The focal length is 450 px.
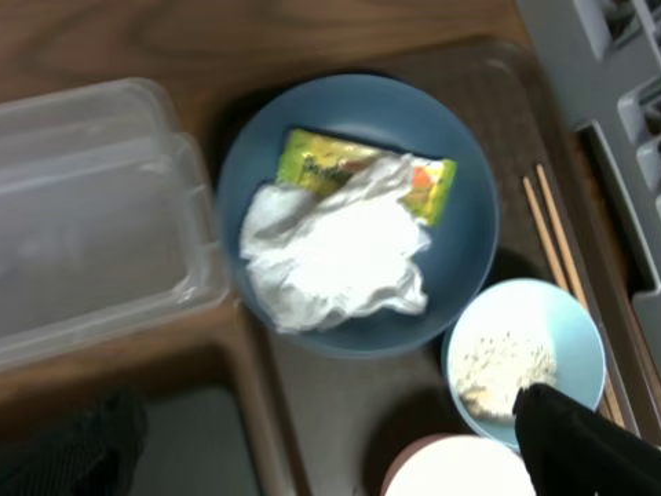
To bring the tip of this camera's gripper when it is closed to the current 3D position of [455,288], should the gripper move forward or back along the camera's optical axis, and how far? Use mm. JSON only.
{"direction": "forward", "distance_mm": 238}

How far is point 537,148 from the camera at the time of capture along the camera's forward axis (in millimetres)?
389

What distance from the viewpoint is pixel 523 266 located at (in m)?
0.374

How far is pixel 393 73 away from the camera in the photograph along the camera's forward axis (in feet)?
1.262

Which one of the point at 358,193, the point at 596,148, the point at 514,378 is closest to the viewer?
the point at 358,193

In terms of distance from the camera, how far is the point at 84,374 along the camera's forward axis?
1.087 feet

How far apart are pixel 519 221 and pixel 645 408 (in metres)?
0.185

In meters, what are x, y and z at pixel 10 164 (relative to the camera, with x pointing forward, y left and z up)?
(0.344, 0.249, 0.065)

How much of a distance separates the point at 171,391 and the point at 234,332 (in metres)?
0.064

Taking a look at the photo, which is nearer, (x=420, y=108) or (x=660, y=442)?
(x=420, y=108)

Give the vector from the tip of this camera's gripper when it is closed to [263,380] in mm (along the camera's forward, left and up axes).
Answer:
(246, 50, -67)

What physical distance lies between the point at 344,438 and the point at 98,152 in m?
0.295

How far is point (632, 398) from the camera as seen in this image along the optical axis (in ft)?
1.207

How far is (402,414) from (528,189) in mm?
214

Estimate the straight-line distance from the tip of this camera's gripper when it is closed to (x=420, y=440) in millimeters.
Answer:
256

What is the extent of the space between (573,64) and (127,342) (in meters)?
0.418

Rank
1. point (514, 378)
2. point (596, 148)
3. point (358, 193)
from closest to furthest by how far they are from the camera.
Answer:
point (358, 193)
point (514, 378)
point (596, 148)

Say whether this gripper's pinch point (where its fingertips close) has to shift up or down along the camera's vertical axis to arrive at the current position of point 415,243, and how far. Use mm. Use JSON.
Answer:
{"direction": "up", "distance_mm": 38}

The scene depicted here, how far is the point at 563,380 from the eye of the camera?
13.58 inches

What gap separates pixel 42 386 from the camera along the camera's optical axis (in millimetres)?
327

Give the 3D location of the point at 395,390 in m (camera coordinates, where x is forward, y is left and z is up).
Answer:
(0.350, -0.051, -0.112)

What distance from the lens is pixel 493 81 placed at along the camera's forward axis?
1.291 feet

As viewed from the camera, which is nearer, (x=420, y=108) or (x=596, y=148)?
(x=420, y=108)

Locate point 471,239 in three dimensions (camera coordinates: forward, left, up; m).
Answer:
(0.339, -0.107, 0.007)

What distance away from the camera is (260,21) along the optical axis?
38.1cm

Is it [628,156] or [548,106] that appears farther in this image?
[548,106]

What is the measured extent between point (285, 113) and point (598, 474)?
0.302 m
